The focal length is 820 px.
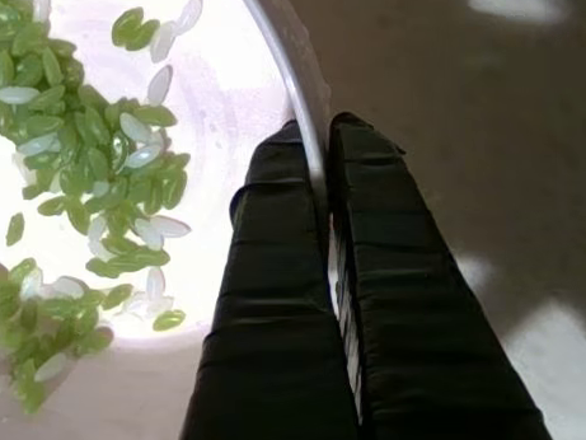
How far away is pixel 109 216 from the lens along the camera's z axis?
0.559 ft

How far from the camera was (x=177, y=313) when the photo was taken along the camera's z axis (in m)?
0.177

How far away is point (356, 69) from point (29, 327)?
0.090 meters

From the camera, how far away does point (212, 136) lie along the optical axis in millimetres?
164

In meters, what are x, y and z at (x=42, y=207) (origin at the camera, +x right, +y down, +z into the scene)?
(-0.053, -0.002, 0.170)

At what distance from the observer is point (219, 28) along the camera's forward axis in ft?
0.516

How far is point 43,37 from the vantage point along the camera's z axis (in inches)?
6.49

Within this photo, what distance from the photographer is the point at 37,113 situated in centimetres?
16.6

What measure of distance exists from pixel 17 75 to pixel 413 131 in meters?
0.085

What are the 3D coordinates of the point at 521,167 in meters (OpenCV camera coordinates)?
(0.048, -0.011, 0.175)

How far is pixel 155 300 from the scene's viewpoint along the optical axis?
175 millimetres

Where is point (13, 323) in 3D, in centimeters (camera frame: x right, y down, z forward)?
(-6.0, 2.2, 17.1)

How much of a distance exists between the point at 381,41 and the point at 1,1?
0.080 m

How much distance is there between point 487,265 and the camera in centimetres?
18.4

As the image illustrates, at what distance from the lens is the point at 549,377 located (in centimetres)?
18.8
